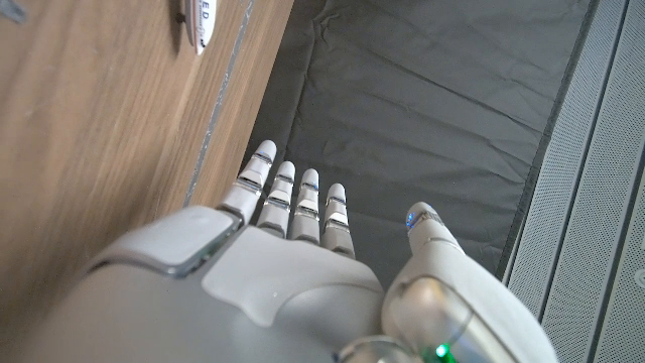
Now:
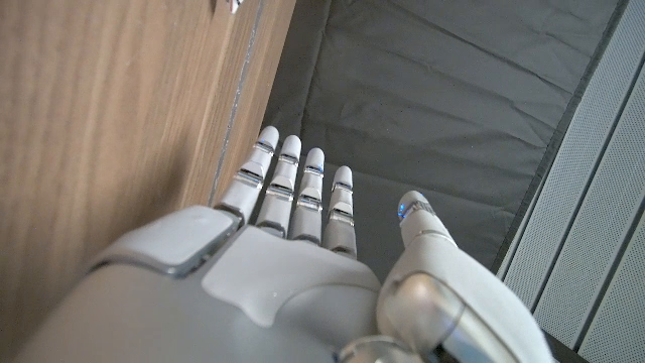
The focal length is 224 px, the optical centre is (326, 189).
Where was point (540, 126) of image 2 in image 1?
[517, 163]
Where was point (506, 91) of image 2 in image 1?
[481, 130]
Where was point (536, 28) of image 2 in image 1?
[503, 75]
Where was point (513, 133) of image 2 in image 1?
[492, 170]
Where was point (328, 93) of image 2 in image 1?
[310, 131]
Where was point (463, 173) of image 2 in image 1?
[447, 209]
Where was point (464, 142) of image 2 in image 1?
[446, 179]
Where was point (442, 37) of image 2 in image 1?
[419, 82]
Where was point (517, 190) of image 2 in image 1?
[502, 225]
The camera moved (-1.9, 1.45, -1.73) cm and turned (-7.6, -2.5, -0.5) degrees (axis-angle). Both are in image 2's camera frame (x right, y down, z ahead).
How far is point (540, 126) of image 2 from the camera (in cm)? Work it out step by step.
In image 1: (517, 163)
Lens distortion: small
Without the rotation = (517, 163) rotated by (7.6, 2.5, 0.5) degrees = (540, 132)
Disparity in y = 132 - 126 = 6 px, too small to triangulate
Estimated depth ≈ 67.4 cm
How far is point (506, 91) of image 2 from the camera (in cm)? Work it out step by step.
In image 1: (481, 130)
Lens distortion: small, but non-square pixels can throw off triangulation
Estimated depth ≈ 63.2 cm
